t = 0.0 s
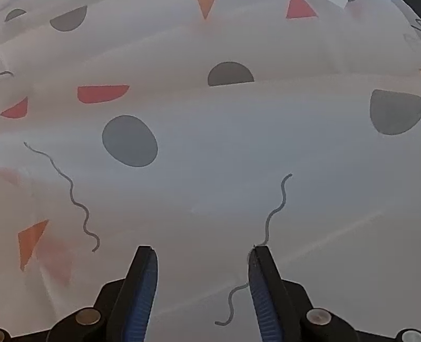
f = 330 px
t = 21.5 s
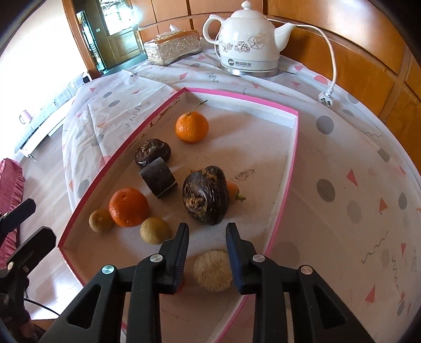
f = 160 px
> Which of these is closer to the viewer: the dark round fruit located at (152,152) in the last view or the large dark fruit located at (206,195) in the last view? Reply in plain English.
Of the dark round fruit located at (152,152) in the last view and the large dark fruit located at (206,195) in the last view, the shallower in depth is the large dark fruit.
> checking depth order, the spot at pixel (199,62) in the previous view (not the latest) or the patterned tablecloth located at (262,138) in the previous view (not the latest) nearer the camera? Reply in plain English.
Between the spot at pixel (199,62) in the previous view (not the latest) and the patterned tablecloth located at (262,138) in the previous view (not the latest), the one closer to the camera is the patterned tablecloth located at (262,138) in the previous view (not the latest).
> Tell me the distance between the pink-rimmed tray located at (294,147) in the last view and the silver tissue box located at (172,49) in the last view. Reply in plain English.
The distance of the pink-rimmed tray located at (294,147) in the last view from the silver tissue box located at (172,49) in the last view is about 499 mm.
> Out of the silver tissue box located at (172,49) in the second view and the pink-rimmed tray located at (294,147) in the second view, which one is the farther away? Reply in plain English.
In terms of distance to the camera, between the silver tissue box located at (172,49) in the second view and the pink-rimmed tray located at (294,147) in the second view the larger belongs to the silver tissue box.
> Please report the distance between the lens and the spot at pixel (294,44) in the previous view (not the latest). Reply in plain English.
The spot at pixel (294,44) in the previous view (not the latest) has a depth from the camera of 215 mm.
